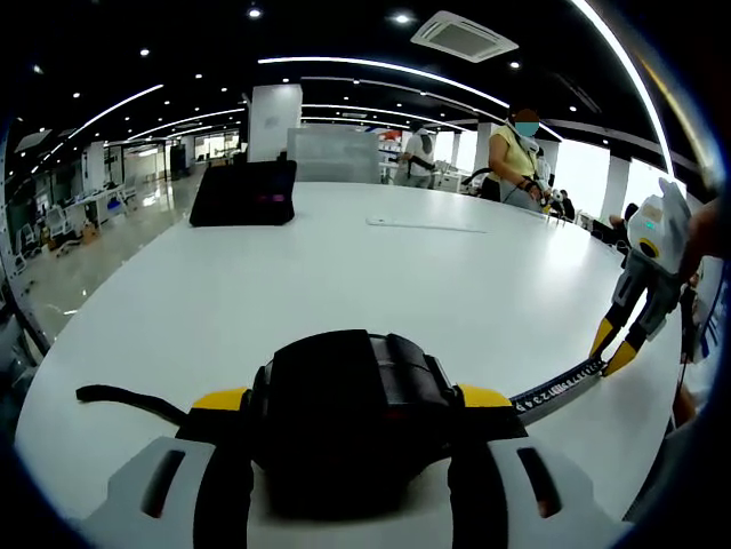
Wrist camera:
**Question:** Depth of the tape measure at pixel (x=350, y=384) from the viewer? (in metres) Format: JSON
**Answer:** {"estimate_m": 0.065}

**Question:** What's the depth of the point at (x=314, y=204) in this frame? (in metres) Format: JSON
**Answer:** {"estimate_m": 0.626}

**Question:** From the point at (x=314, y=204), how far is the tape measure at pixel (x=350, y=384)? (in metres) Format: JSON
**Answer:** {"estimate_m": 0.619}

